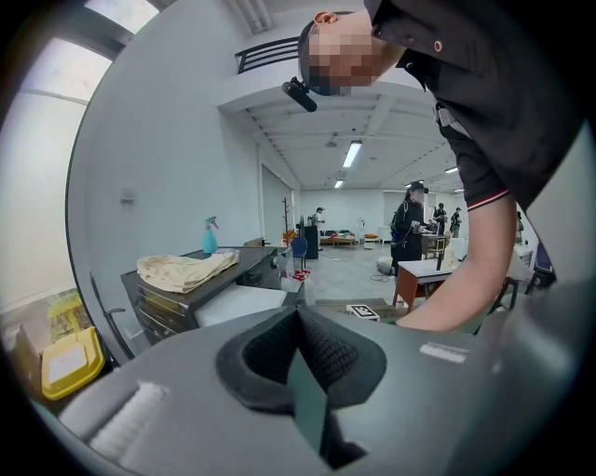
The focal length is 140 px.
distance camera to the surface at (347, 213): 5.19 metres
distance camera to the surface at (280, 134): 2.27 metres
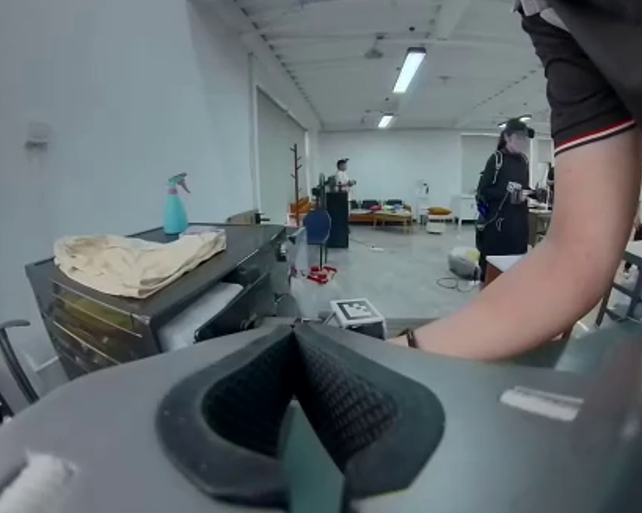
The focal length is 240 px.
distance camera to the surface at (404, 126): 4.64 metres
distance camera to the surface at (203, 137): 1.38 metres
